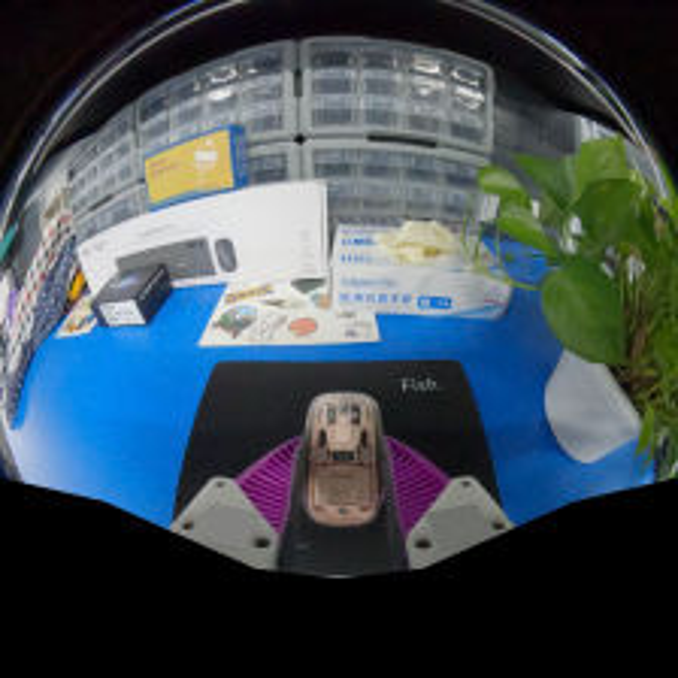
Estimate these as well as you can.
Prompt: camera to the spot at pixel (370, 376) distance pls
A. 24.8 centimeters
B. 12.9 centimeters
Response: A. 24.8 centimeters

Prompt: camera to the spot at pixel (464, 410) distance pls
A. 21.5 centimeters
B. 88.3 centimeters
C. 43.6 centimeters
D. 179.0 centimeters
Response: A. 21.5 centimeters

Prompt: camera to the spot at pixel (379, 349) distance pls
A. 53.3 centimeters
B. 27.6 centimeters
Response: B. 27.6 centimeters

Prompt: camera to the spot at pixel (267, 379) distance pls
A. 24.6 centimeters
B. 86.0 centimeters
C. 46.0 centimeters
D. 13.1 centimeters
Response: A. 24.6 centimeters

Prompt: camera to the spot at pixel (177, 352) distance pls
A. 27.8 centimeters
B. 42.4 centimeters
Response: A. 27.8 centimeters

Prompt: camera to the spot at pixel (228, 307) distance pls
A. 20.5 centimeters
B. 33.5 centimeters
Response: B. 33.5 centimeters

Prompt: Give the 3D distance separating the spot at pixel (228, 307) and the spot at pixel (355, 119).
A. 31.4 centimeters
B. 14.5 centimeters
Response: A. 31.4 centimeters

